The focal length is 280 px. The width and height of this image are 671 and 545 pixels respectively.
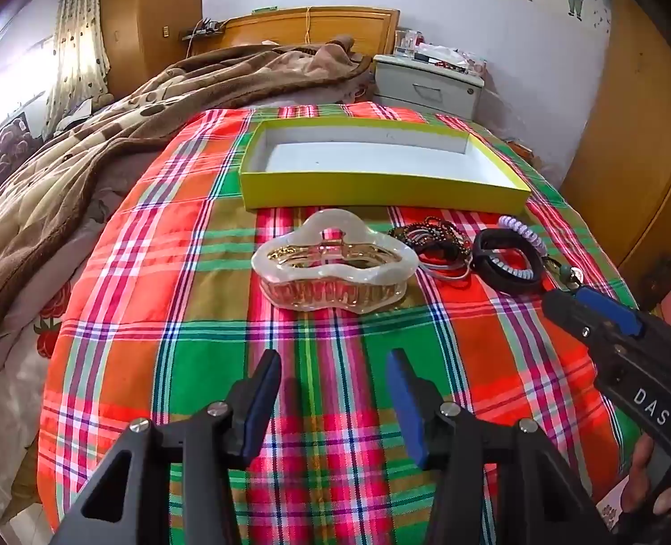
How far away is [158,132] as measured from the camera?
1.351 feet

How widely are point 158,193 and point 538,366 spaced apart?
0.366 metres

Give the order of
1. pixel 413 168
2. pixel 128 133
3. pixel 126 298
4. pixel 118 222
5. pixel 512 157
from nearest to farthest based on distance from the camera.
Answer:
pixel 126 298
pixel 118 222
pixel 413 168
pixel 512 157
pixel 128 133

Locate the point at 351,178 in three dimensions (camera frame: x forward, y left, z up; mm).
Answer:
(211, -13, 75)

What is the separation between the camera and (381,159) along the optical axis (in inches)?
11.39

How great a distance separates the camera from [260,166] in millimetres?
264

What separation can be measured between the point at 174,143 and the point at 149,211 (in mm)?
192

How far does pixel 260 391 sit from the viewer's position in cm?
8.7

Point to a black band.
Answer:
(506, 257)

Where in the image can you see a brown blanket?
[89, 156]

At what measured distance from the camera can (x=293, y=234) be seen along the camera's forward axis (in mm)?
159

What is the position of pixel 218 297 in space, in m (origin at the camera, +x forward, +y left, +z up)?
(0.163, 0.074, -0.015)

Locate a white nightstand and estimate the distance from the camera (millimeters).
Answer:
[430, 84], 768 millimeters

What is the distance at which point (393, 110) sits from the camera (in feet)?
1.398

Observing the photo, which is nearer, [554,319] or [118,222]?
[554,319]

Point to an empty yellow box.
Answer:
(381, 192)

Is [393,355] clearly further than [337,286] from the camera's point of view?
No

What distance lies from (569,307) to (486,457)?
102 millimetres

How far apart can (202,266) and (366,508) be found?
179 millimetres

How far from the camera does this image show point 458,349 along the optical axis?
144 mm

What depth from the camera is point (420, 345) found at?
14.6 cm

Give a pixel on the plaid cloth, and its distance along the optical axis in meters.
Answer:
(201, 290), 0.165 meters
